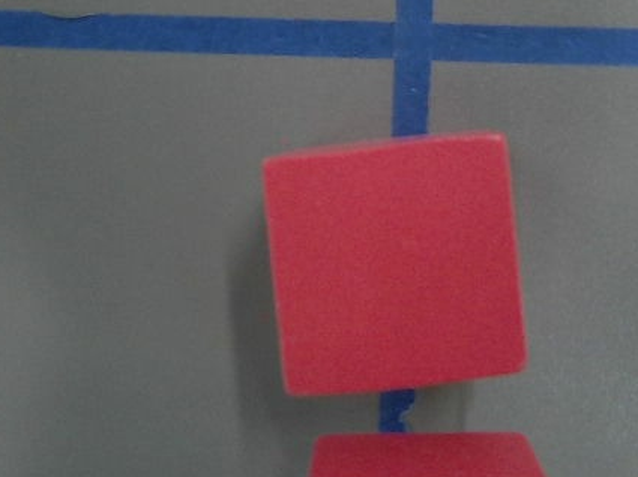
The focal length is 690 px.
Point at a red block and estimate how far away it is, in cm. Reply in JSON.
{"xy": [394, 237], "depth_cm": 14.1}
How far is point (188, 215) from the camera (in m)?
0.193
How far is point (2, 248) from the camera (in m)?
0.196
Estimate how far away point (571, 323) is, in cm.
19.0
